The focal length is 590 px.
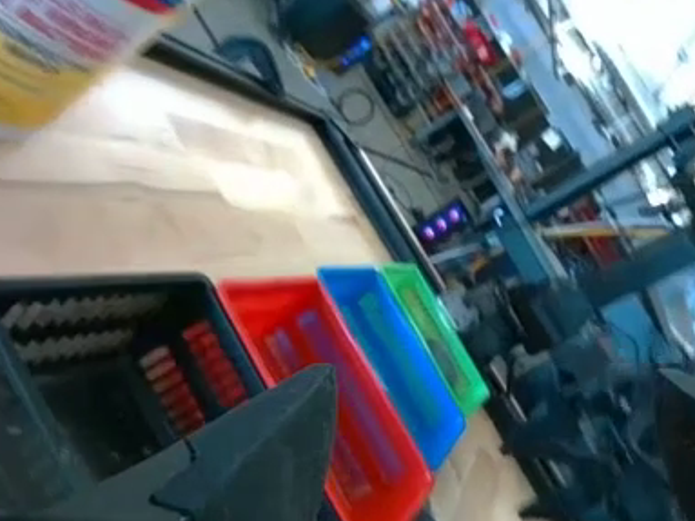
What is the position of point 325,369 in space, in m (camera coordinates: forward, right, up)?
(0.105, -0.003, -0.019)

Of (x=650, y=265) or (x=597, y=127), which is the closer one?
(x=650, y=265)

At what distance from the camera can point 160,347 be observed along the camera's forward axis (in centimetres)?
29.9

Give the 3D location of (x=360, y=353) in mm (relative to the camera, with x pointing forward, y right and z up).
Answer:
(395, 10, -62)

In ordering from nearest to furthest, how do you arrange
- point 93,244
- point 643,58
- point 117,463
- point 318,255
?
point 117,463
point 93,244
point 318,255
point 643,58

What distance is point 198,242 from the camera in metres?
0.44

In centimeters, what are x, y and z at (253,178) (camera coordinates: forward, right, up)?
(58.2, -8.6, 7.7)

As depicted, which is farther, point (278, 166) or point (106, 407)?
point (278, 166)

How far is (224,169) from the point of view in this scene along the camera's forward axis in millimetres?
538

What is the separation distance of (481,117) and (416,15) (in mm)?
812

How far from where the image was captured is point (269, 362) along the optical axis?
0.41 m

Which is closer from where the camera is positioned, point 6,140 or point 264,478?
point 264,478

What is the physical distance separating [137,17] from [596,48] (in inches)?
157.39

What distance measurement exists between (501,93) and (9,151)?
3.84 meters

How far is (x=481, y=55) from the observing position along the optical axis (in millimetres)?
3855

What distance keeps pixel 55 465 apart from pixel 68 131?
0.806 feet

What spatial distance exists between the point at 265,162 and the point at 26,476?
462 mm

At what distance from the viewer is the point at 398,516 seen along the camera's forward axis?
0.33 m

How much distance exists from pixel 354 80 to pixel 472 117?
2.752ft

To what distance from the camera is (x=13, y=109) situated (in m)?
0.31

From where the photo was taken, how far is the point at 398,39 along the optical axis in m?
4.07

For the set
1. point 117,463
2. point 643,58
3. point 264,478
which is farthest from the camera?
point 643,58

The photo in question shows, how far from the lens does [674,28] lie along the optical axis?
11.344 ft
